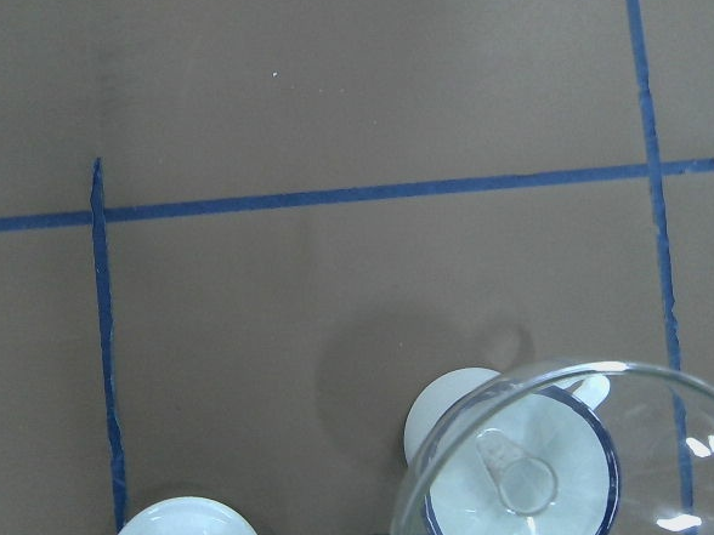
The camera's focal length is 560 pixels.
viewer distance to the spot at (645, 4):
41.3 centimeters.
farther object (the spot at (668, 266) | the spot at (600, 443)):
The spot at (668, 266).
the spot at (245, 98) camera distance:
39.5 centimeters.
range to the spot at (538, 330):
40.0 centimeters.
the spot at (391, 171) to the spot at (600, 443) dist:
21.7 centimeters.
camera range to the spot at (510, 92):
40.5 centimeters.
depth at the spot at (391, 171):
39.9 centimeters.
